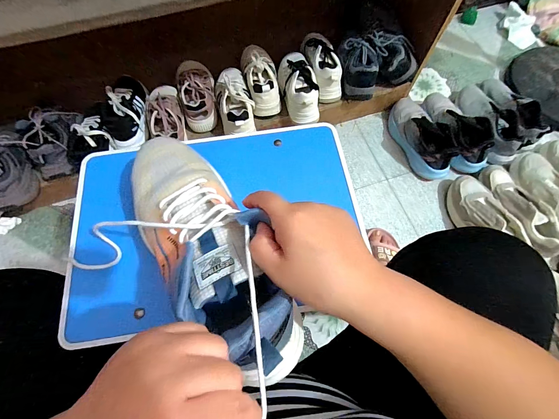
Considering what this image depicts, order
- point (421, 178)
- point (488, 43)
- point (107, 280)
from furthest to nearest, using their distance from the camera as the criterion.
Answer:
1. point (488, 43)
2. point (421, 178)
3. point (107, 280)

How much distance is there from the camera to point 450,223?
2.581 ft

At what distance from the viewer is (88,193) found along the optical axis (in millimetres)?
356

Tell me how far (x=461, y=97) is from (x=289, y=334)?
1.04 metres

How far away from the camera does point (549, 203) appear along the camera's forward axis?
2.404ft

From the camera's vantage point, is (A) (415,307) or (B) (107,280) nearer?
(A) (415,307)

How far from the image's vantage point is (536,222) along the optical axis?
0.68 meters

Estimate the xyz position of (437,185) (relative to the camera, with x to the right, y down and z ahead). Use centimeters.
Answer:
(47.5, -7.3, 83.1)

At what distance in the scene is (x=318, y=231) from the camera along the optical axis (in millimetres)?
201

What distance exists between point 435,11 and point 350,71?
23.4 centimetres

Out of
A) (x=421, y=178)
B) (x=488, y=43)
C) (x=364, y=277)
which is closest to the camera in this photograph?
(x=364, y=277)

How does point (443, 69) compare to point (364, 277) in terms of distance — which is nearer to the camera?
point (364, 277)

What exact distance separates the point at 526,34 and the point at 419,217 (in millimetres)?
920

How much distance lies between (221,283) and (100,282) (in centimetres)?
17.1

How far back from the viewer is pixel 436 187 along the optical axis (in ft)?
2.73

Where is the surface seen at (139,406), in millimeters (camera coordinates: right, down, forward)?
(-61, 85, 120)

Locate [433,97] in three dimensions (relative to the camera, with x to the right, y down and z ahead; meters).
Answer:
(0.507, -0.369, 0.908)

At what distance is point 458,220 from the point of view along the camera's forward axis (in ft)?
2.53

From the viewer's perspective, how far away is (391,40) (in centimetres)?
76.7

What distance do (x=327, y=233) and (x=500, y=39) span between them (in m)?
1.38

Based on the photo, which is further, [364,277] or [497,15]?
[497,15]

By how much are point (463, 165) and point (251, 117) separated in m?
0.64

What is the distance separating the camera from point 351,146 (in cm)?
90.5
